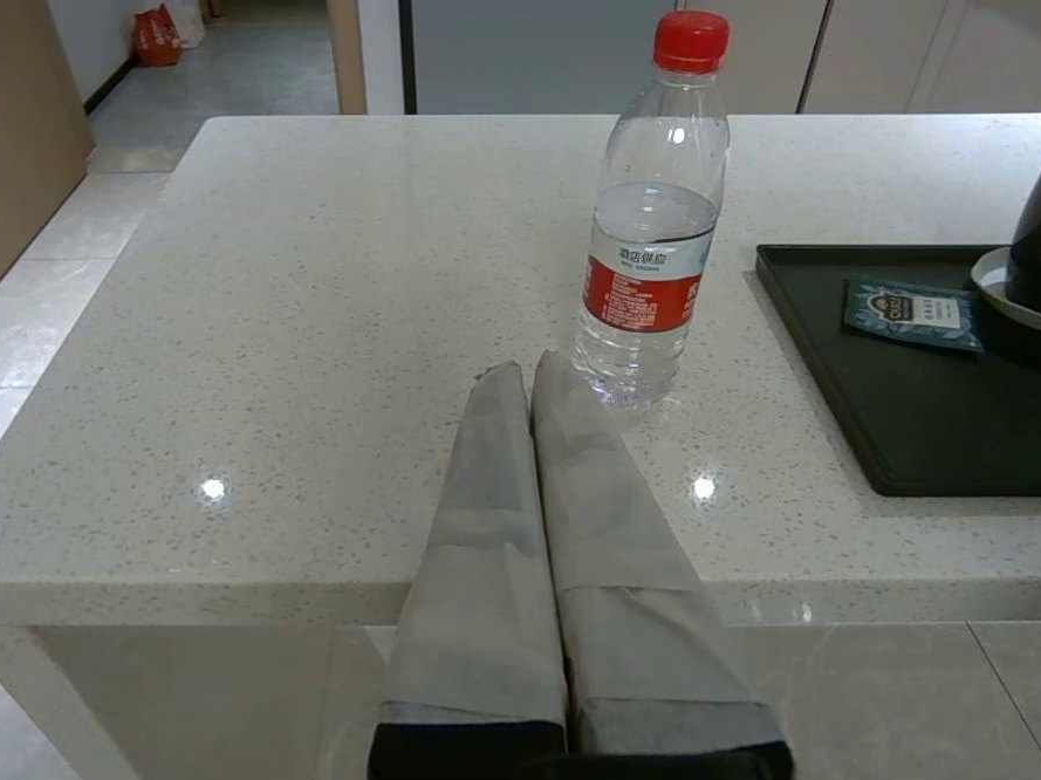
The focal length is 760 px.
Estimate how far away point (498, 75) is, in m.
1.67
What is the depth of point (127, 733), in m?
0.49
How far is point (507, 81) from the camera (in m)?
1.68
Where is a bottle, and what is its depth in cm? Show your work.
Location: (657, 209)
Edges: (597, 198), (716, 217)
Size in pixels = √((716 − 597)² + (217 − 198)²) = 121 px
Physical size ≈ 6.0 cm
Distance = focal length × physical size ÷ size in pixels = 760 × 6.0 ÷ 121 = 37.7 cm
